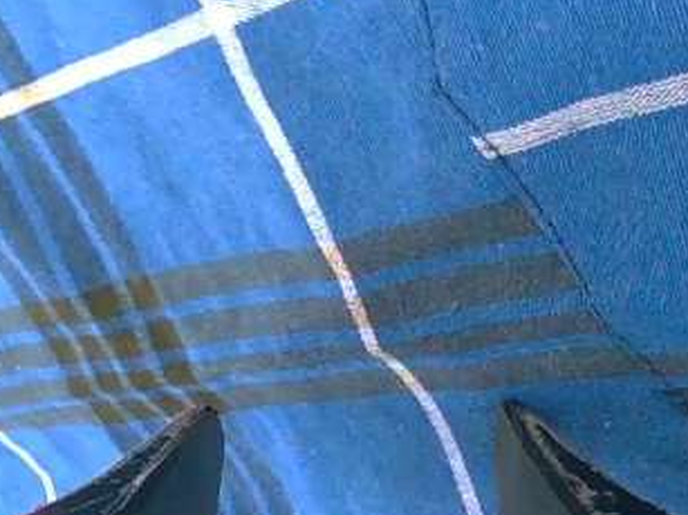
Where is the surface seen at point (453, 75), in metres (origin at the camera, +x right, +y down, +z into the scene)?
(0.014, -0.024, 0.116)

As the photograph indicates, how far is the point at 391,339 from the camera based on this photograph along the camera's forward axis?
147 mm

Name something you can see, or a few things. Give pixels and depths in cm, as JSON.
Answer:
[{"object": "plaid cloth", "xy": [559, 97], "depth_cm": 11.1}]

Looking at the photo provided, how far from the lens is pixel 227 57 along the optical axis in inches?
5.14

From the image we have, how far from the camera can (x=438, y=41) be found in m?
0.114

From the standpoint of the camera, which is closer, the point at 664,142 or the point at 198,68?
the point at 664,142

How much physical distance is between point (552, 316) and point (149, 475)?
0.061m

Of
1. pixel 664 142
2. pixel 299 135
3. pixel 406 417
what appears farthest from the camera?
pixel 406 417

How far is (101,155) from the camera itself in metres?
0.155

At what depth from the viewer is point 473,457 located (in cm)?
15.2

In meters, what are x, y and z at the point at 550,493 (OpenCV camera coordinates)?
(0.025, 0.028, 0.103)

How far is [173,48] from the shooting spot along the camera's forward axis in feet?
0.440

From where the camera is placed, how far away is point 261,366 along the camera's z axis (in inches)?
6.53

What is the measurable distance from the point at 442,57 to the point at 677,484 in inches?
2.99

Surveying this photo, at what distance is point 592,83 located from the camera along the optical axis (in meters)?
0.108

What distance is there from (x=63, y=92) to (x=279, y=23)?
47 millimetres

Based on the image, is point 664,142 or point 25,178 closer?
point 664,142
